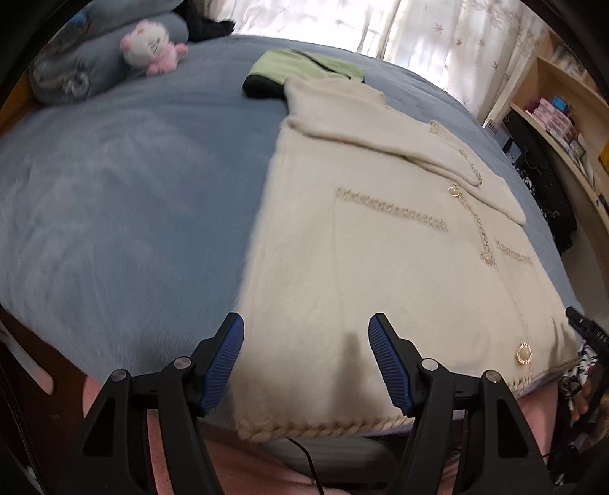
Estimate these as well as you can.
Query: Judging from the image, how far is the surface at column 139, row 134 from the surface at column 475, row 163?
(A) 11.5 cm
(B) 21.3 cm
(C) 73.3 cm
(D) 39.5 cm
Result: C
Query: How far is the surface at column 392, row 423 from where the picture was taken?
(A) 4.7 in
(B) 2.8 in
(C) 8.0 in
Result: A
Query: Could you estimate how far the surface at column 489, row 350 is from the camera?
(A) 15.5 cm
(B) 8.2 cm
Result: A
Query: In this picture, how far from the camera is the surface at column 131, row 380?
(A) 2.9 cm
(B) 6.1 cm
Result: B
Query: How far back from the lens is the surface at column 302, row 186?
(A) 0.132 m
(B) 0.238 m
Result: B
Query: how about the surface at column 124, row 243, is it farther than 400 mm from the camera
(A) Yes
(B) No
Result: B
